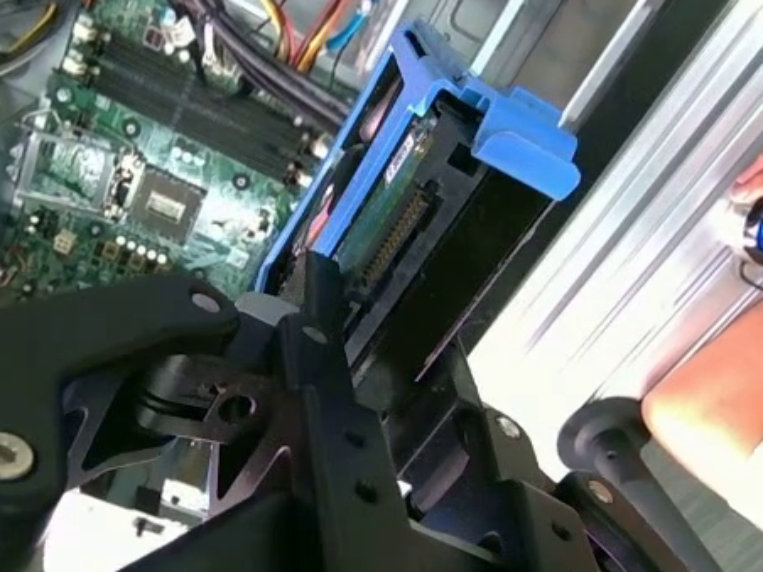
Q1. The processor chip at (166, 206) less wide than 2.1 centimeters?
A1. no

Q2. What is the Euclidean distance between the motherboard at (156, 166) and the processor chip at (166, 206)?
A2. approx. 2.7 centimeters

